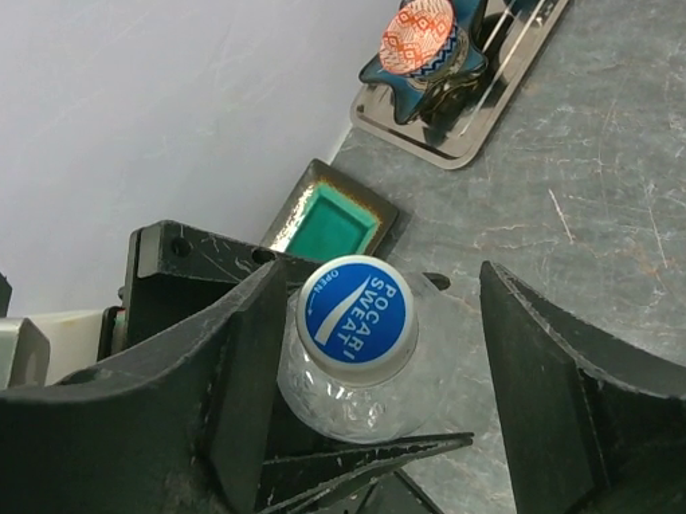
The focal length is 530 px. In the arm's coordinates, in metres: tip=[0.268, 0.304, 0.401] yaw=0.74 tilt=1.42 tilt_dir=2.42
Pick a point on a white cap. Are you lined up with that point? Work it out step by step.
White cap: at (356, 316)
Going straight down, the gripper lands at: (676, 411)
Offset right in the picture ≈ 0.006 m (measured in the arm's xy plane; from this camera angle, the point appears left of the landing spot)
Offset up in the picture ≈ -0.017 m (measured in the arm's xy plane; from this camera angle, the point appears above the landing spot)
Picture right, in the arm's axes = (cos(yaw), sin(yaw)) = (cos(0.74), sin(0.74)) = (0.738, 0.674)
Picture up, in the arm's axes = (-sin(yaw), cos(yaw)) = (-0.674, 0.738)
Move = offset right × picture right + offset up × picture up = 0.006 × (0.738, 0.674) + (-0.017) × (-0.674, 0.738) = (0.016, -0.009) m
New position = tip + move = (0.268, 0.304) + (0.016, -0.009) = (0.284, 0.295) m
Length of the move = √(0.016² + (-0.009)²) = 0.018 m
Lined up (within 0.02 m)? 0.018 < 0.02, so yes
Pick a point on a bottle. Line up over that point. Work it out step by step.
Bottle: at (368, 360)
Going straight down, the gripper lands at: (676, 411)
Offset right in the picture ≈ 0.007 m (measured in the arm's xy plane; from this camera angle, the point appears left of the landing spot)
Offset up in the picture ≈ -0.028 m (measured in the arm's xy plane; from this camera angle, the point appears above the landing spot)
Picture right, in the arm's axes = (cos(yaw), sin(yaw)) = (cos(0.74), sin(0.74)) = (0.738, 0.674)
Picture up, in the arm's axes = (-sin(yaw), cos(yaw)) = (-0.674, 0.738)
Move = offset right × picture right + offset up × picture up = 0.007 × (0.738, 0.674) + (-0.028) × (-0.674, 0.738) = (0.024, -0.016) m
New position = tip + move = (0.268, 0.304) + (0.024, -0.016) = (0.292, 0.288) m
Length of the move = √(0.024² + (-0.016)²) = 0.029 m
Lined up before moving (within 0.02 m)? 0.029 ≥ 0.02, so no
